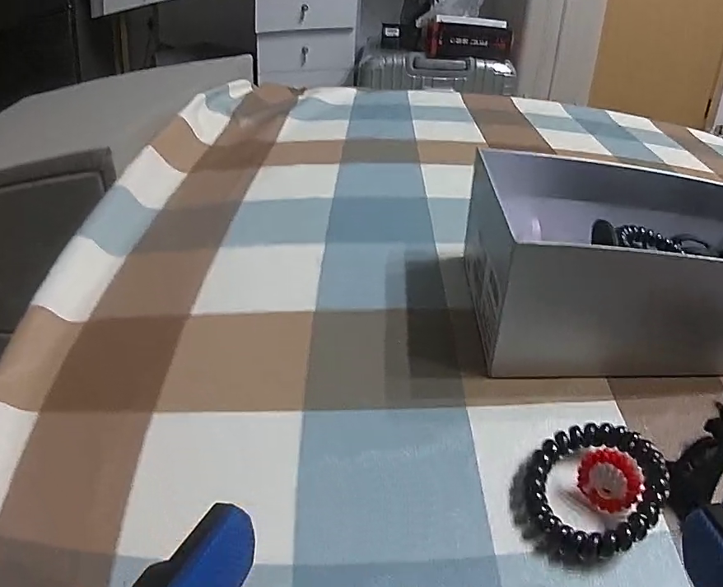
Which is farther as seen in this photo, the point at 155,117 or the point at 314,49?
the point at 314,49

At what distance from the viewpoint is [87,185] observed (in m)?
0.351

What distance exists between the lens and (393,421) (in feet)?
0.606

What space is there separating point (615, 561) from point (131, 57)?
2256 millimetres

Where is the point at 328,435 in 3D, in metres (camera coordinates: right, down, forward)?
(-0.013, 0.051, 0.181)

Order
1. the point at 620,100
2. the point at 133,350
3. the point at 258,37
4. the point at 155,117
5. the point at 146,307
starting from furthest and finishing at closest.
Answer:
1. the point at 620,100
2. the point at 258,37
3. the point at 155,117
4. the point at 146,307
5. the point at 133,350

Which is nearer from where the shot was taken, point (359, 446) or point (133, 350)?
point (359, 446)

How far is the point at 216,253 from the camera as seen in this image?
0.289 meters

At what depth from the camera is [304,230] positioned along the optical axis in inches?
12.06

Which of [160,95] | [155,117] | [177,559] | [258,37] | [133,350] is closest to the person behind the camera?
[177,559]

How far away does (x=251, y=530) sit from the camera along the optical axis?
0.341 ft

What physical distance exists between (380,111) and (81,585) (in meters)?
0.497

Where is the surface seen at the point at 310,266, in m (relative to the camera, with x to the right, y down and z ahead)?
(-0.027, -0.015, 0.272)

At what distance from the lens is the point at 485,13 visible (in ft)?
6.050

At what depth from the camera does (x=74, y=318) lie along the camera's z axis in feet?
0.803

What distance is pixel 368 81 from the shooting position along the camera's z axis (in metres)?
1.426

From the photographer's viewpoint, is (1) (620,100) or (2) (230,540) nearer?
(2) (230,540)

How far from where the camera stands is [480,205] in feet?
0.740

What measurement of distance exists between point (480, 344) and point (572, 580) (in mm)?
113

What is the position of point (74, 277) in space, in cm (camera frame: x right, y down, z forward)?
(-16.9, -1.5, 26.3)

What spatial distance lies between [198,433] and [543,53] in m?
1.706

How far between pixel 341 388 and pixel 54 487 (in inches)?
4.95

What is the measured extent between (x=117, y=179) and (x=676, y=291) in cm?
36.7
